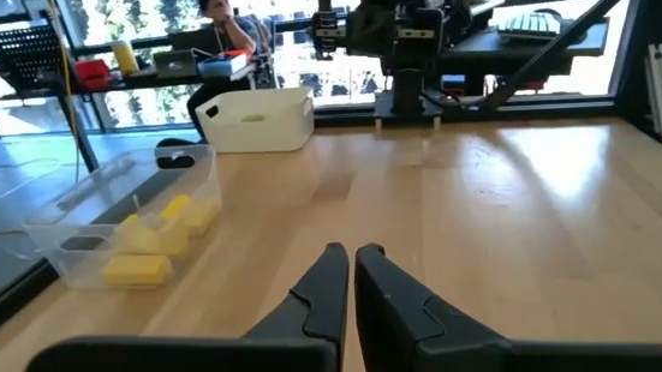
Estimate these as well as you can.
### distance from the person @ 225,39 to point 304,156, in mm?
~1701 millimetres

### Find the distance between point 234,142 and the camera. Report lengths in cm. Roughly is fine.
Roughly 70 centimetres from the viewpoint.

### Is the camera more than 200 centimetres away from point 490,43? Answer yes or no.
No.

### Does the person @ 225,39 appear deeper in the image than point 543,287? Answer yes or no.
Yes.

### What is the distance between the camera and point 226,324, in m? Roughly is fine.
Estimated at 0.32 metres.

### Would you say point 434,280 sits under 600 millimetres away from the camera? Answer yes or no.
Yes.

